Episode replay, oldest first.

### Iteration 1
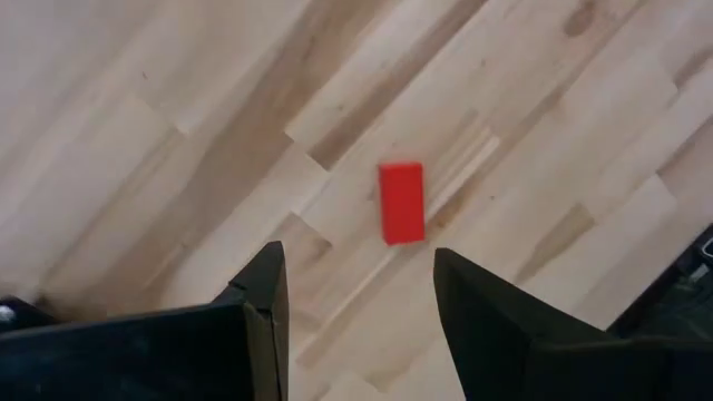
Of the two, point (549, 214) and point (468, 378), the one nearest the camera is point (468, 378).
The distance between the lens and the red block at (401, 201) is 28 cm.

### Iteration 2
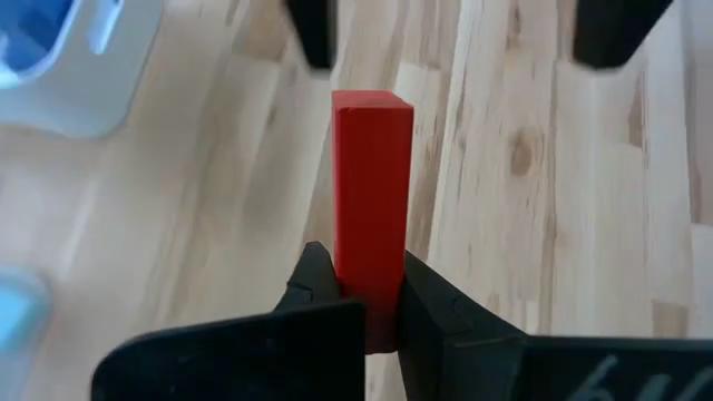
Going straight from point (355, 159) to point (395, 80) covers 24 cm.
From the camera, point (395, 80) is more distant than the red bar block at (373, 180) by 21 cm.
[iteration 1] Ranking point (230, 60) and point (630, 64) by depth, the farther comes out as point (630, 64).
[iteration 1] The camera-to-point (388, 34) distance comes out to 26 cm.
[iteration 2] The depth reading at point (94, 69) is 20 cm.
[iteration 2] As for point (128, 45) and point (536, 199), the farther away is point (536, 199).
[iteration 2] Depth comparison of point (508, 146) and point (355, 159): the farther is point (508, 146).
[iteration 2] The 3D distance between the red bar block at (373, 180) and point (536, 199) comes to 25 cm.
